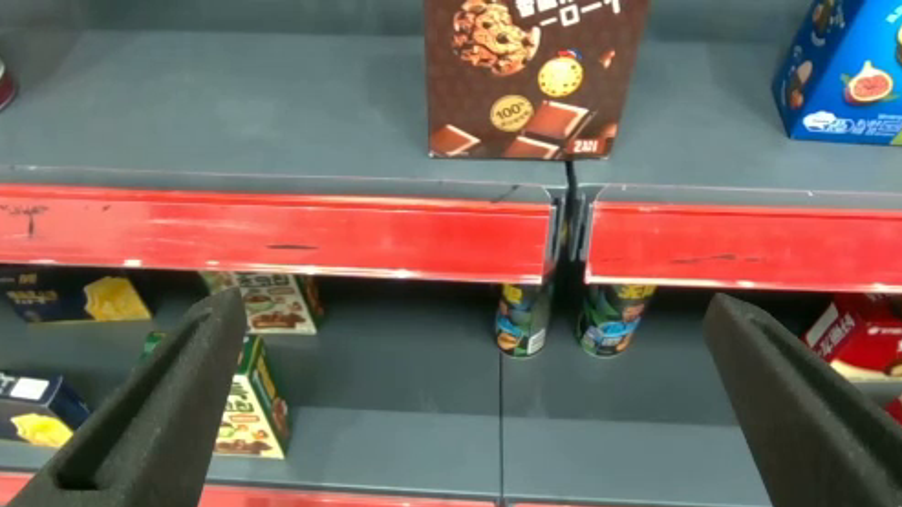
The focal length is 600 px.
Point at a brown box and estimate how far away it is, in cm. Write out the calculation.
Position in the image: (531, 57)
Opposite edges: (427, 79), (630, 79)
Apparent size = 630 - 427 = 203 px
True size ≈ 9.5 cm
Distance from the camera = focal length × true size / apparent size = 600 × 9.5 / 203 = 28.1 cm
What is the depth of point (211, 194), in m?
0.305
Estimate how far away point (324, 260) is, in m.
0.329
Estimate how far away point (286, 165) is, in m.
0.301
